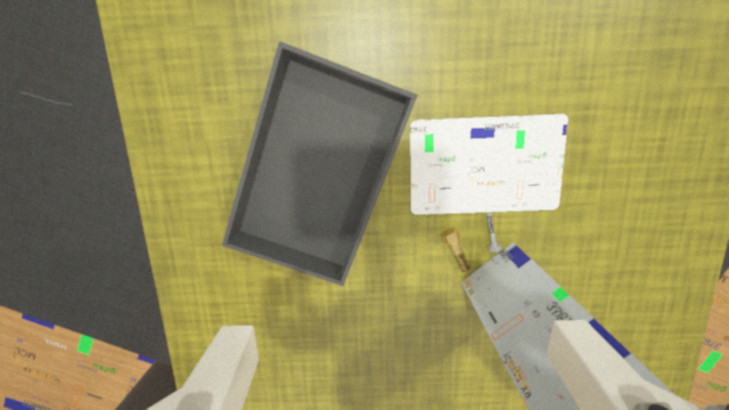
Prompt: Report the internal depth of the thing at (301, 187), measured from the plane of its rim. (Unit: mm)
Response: 21 millimetres

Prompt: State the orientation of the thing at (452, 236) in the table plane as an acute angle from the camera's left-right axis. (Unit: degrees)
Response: 64 degrees

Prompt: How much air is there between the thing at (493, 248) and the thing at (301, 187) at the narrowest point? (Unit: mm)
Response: 65 millimetres

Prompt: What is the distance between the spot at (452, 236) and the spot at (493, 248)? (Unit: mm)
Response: 27 millimetres

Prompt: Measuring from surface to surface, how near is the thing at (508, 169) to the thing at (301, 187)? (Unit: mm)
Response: 5 millimetres

